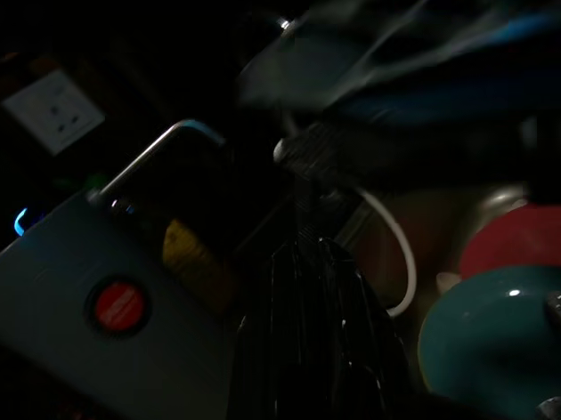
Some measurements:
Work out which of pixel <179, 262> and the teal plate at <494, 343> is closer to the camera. the teal plate at <494, 343>
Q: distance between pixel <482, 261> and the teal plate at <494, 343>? 6.2 inches
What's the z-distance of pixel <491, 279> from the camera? 15.9 inches
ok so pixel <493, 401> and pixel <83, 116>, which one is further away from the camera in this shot pixel <83, 116>
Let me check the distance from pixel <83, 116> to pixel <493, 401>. 21.7 inches
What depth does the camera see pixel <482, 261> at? 19.5 inches
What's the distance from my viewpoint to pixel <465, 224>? 22.2 inches
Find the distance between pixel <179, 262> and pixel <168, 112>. 8.7 inches
